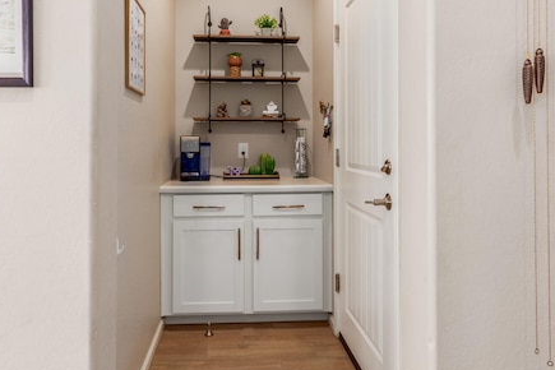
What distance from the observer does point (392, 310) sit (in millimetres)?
1874

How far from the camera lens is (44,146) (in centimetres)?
137

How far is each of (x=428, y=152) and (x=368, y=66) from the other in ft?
2.94

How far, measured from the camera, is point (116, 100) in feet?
5.63

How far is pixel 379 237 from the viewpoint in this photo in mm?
2047

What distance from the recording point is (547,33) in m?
1.32

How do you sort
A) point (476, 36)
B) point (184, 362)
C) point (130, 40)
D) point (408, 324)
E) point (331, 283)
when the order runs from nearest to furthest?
point (476, 36)
point (408, 324)
point (130, 40)
point (184, 362)
point (331, 283)

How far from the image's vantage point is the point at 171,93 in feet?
11.1

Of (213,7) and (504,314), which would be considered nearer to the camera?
(504,314)

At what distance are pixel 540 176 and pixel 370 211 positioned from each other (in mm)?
891

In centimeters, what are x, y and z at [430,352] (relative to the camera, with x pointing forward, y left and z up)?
(141, -44, -48)

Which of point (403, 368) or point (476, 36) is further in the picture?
point (403, 368)

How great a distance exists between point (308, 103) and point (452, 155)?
2400 millimetres

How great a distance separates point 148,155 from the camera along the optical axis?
2535mm

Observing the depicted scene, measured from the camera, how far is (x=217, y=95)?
11.9 ft

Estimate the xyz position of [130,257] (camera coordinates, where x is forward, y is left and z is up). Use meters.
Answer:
(2.12, 0.63, -0.31)

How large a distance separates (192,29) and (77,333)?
2677 mm

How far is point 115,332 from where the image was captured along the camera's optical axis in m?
1.67

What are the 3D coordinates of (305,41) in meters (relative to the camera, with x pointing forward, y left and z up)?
(3.63, -0.22, 1.10)

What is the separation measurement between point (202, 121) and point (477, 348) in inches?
106

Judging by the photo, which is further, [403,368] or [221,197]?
[221,197]

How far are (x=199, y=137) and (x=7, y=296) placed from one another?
215 cm

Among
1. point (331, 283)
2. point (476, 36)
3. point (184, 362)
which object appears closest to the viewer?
point (476, 36)
